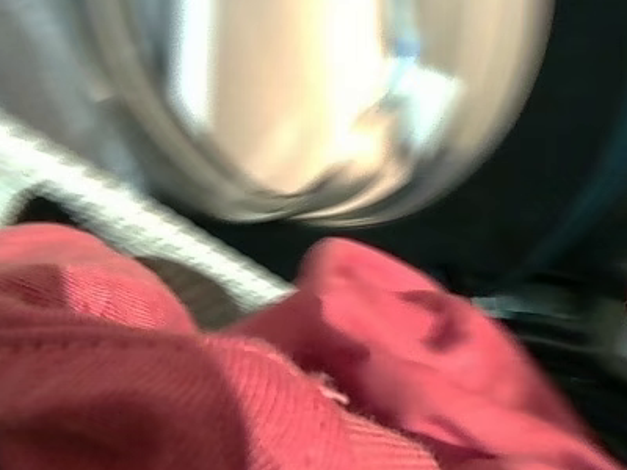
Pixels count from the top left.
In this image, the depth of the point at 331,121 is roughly 314 mm.
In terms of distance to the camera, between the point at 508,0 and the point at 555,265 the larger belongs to the point at 555,265.
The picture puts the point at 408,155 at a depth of 314 mm.
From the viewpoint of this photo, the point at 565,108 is 268 mm away.
